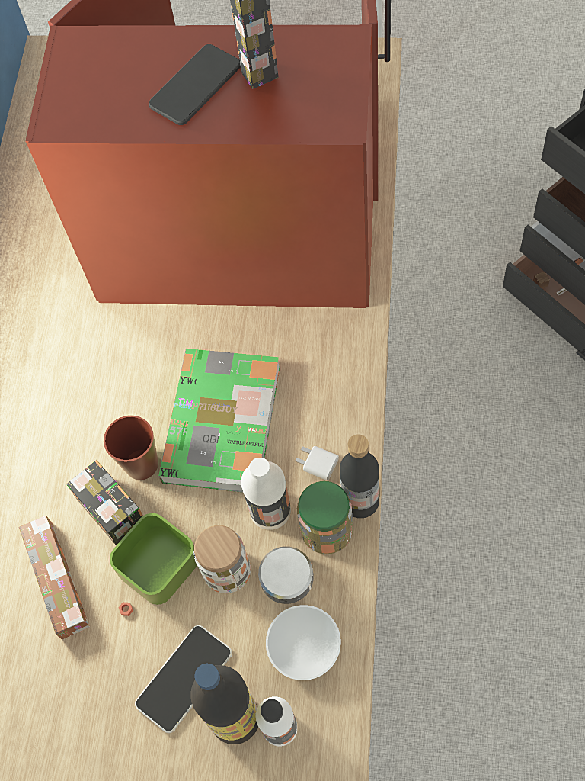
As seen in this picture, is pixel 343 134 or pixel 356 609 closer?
pixel 343 134

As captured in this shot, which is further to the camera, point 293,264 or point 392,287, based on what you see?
point 392,287

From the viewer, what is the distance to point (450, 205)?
298.3 centimetres

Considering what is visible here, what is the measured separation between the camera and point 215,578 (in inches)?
64.98

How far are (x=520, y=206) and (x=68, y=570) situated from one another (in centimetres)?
174.7

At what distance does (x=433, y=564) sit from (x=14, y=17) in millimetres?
1495

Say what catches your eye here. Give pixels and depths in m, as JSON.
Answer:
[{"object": "phone", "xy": [179, 678], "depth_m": 1.665}, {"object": "plug", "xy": [319, 462], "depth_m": 1.795}]

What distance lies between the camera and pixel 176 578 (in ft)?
5.585

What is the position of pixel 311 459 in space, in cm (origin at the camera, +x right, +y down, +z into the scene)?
(3.2, 11.3, 179.9)

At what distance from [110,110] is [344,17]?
190.5 cm

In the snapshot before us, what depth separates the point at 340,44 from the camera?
162.8 cm

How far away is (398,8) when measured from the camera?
3.317m

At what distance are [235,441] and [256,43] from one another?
0.635 m

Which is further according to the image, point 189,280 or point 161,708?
point 189,280

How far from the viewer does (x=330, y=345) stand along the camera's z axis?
6.274ft

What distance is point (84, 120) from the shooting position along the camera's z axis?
159.8cm

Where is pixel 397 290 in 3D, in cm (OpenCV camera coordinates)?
(27.5, -26.1, 287.4)

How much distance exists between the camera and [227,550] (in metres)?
1.634
